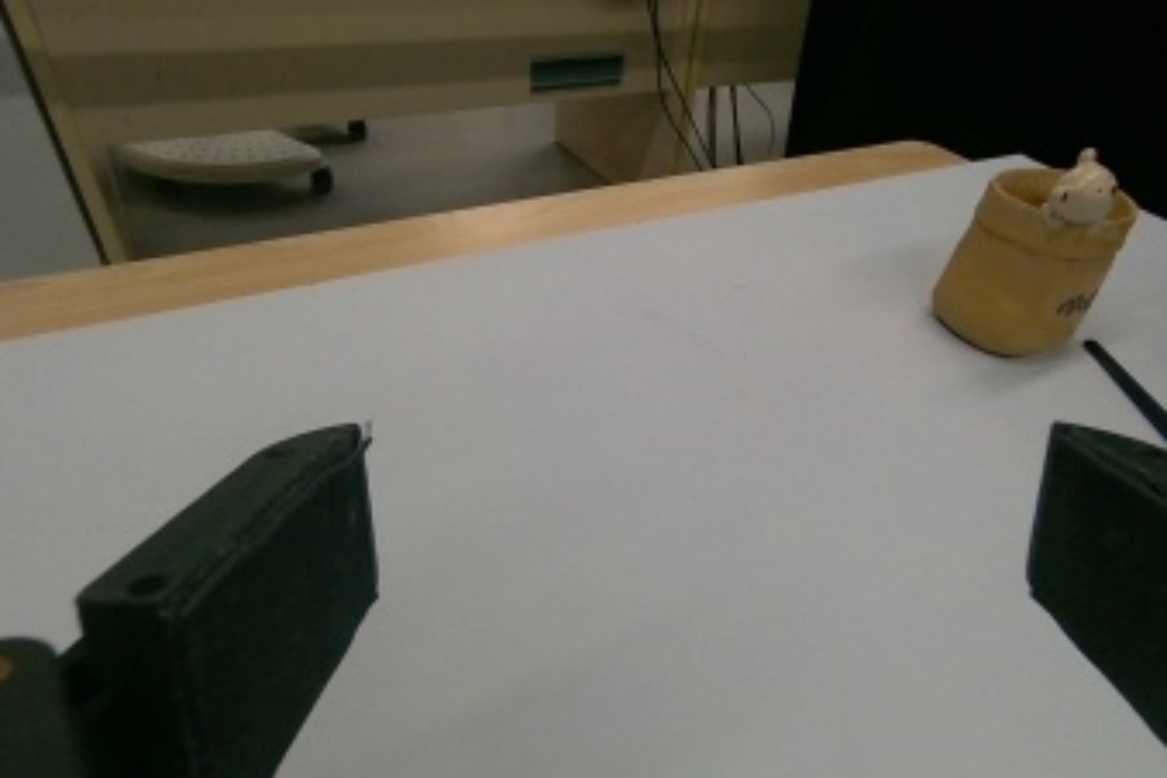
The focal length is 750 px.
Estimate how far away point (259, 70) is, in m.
1.227
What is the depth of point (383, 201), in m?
1.785
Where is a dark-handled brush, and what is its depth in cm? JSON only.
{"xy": [1151, 411], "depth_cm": 36.6}
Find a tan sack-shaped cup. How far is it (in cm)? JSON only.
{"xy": [1034, 259], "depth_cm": 36.4}
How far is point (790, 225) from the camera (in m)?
0.496
